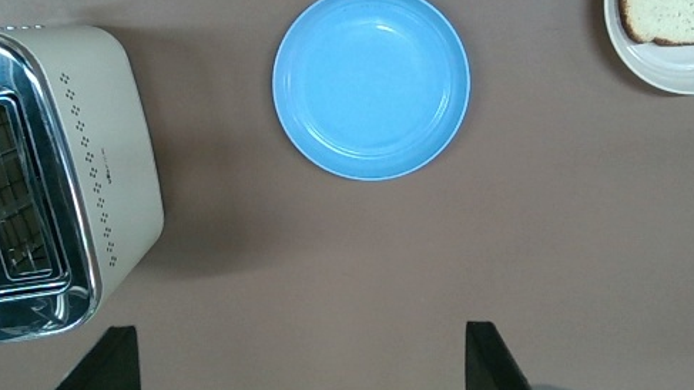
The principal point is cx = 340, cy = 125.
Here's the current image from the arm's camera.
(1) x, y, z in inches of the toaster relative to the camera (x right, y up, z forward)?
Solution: (-8.9, 0.5, 16.0)
